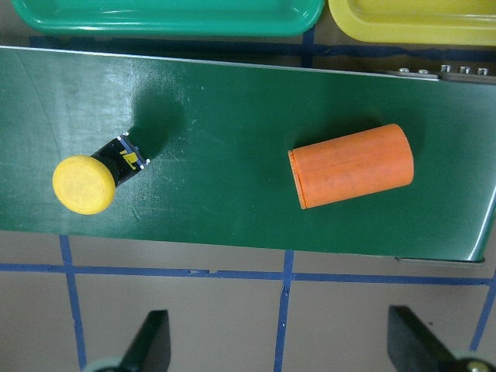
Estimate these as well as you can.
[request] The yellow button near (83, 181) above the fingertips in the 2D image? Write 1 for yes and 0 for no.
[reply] 1
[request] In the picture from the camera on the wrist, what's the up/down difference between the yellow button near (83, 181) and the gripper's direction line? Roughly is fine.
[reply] Up by 53 millimeters
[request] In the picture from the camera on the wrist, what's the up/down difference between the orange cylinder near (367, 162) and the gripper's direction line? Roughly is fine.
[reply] Up by 63 millimeters
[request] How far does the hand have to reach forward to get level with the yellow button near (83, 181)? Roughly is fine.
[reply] 73 millimeters
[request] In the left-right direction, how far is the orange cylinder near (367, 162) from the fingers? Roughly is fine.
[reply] Right by 73 millimeters
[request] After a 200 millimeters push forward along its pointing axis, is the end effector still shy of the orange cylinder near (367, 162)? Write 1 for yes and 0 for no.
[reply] 0
